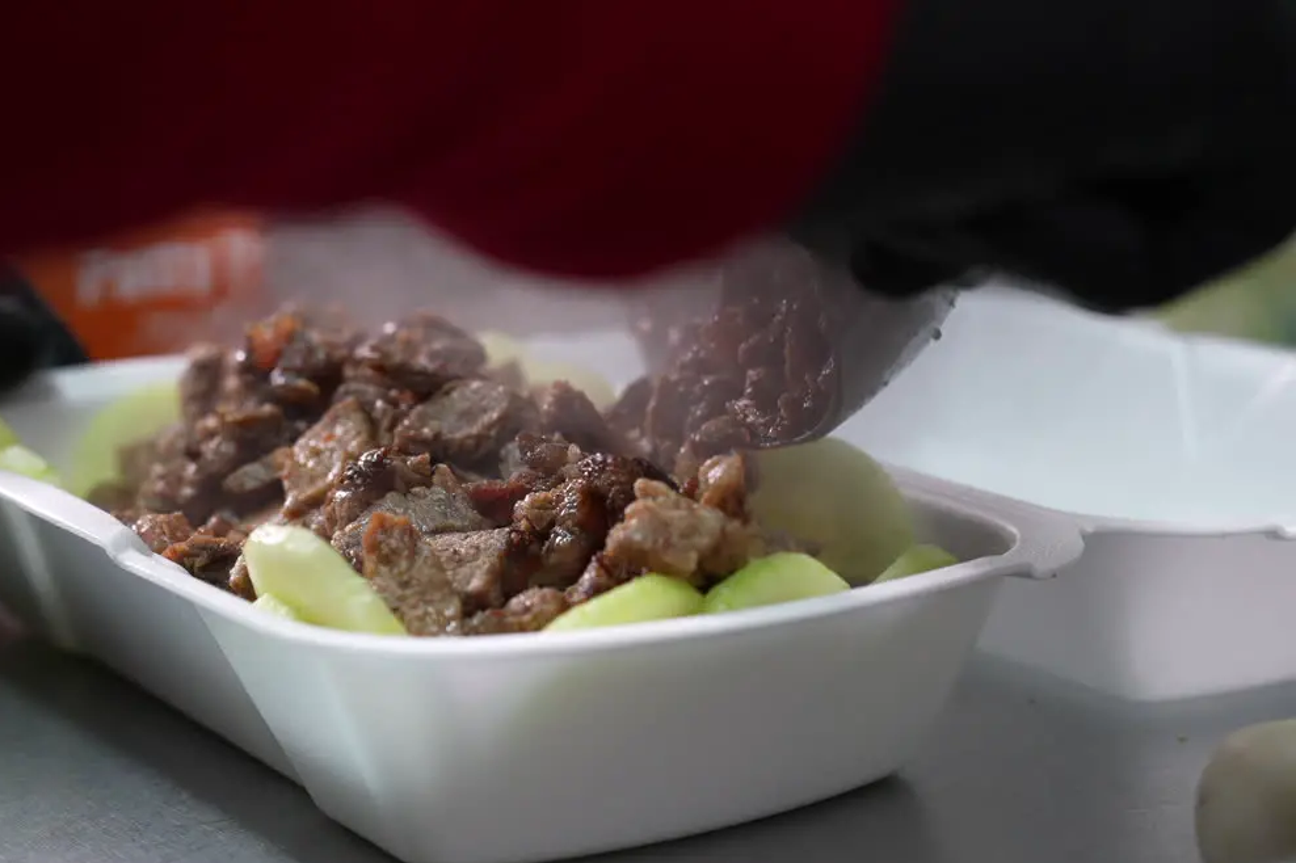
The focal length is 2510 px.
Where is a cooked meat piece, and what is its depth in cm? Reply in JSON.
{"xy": [677, 537], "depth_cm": 50.9}
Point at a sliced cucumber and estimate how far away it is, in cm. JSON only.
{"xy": [833, 506], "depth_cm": 56.9}
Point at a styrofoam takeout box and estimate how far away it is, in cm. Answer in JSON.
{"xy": [491, 701], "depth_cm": 47.1}
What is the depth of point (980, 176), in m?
0.37
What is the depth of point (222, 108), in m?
0.34
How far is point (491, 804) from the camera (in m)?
0.49
